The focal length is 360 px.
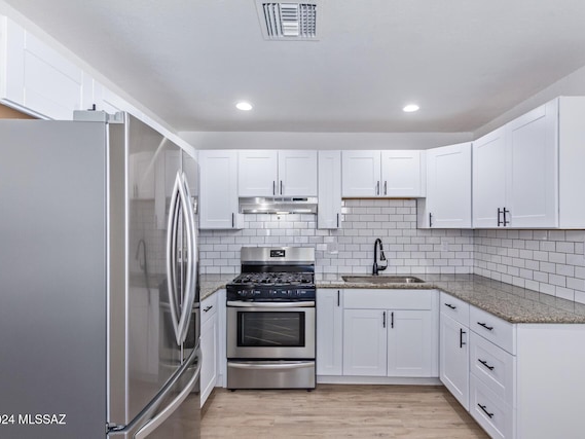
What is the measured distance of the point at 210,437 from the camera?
100 inches

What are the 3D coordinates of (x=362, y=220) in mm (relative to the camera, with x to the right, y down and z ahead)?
(763, 11, 3899)

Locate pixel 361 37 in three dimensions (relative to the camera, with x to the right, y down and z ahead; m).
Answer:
(0.37, -0.98, 1.94)

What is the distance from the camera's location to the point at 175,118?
3.54 metres

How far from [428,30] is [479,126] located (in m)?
2.18

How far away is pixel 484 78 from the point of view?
2454 mm

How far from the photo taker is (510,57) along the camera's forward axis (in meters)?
2.13

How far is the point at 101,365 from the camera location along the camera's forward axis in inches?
48.1

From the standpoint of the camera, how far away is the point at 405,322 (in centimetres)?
322

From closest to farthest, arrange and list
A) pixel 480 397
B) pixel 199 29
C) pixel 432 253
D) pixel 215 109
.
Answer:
pixel 199 29
pixel 480 397
pixel 215 109
pixel 432 253

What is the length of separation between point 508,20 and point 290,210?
7.86 feet

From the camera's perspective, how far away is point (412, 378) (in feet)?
10.8

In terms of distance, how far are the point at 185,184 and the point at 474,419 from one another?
2673mm

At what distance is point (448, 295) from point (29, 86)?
297cm

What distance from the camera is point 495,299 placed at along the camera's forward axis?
2459 millimetres

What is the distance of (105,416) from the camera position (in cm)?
123

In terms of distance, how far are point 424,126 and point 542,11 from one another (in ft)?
6.64

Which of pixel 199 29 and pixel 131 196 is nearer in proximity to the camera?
pixel 131 196

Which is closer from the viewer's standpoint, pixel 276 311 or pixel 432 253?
pixel 276 311

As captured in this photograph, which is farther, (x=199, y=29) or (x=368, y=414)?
(x=368, y=414)

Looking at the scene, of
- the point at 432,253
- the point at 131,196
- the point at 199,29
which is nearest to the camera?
the point at 131,196

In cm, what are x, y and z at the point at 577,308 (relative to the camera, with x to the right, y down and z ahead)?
(173, 54, 212)

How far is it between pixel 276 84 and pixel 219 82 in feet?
1.32
